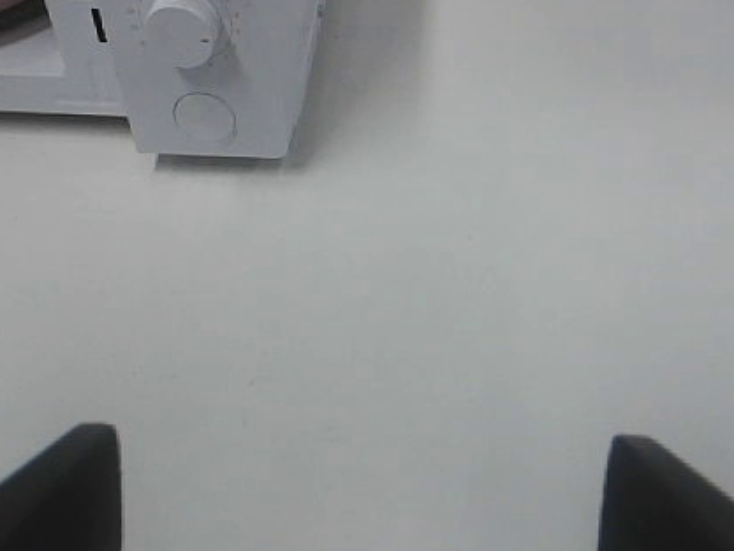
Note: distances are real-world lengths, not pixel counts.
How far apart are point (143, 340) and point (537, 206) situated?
0.23 m

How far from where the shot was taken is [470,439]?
40.5 cm

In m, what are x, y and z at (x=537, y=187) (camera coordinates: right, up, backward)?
(0.101, 0.052, -0.520)

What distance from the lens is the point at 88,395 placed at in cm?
42.8

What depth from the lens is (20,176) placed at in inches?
21.14

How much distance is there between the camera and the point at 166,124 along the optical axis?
1.678ft

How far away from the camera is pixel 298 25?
53.5 cm

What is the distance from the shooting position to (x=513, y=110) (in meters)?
0.57

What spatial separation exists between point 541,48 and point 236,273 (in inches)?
11.22

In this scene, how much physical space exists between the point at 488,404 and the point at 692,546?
0.33 metres

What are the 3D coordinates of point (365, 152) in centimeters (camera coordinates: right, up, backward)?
(-0.1, 7.7, -54.6)

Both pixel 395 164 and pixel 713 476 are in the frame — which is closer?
pixel 713 476

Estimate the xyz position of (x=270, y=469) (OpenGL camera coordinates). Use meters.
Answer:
(-0.043, -0.087, -0.397)

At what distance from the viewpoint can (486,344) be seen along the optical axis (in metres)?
0.44

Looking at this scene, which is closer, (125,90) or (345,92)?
(125,90)

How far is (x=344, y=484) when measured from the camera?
0.39 metres

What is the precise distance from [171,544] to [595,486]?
0.18 m

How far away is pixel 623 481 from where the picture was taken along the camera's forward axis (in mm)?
109

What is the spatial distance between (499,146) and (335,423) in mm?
223

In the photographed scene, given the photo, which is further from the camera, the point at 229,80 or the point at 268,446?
the point at 229,80

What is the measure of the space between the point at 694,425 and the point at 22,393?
318mm

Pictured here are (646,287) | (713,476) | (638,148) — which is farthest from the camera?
(638,148)

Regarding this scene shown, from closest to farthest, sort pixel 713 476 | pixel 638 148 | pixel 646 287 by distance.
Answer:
pixel 713 476 < pixel 646 287 < pixel 638 148
